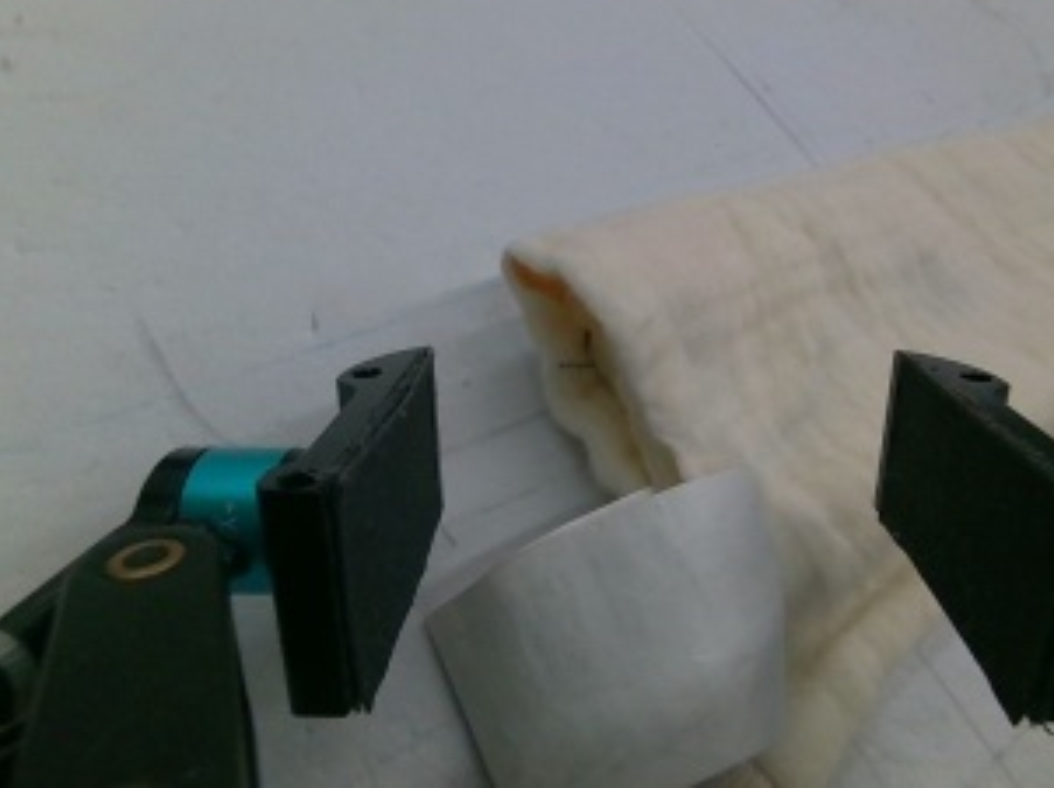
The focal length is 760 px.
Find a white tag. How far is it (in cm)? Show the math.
Location: (618, 635)
Edges: (467, 722), (783, 588)
Span in pixels = √((783 − 467)² + (722 − 588)²) = 343 px
True span ≈ 4.3 cm
Distance = focal length × true span ÷ span in pixels = 760 × 4.3 ÷ 343 = 9.5 cm
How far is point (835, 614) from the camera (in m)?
0.113
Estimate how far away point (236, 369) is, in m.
0.115
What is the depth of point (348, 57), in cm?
15.8
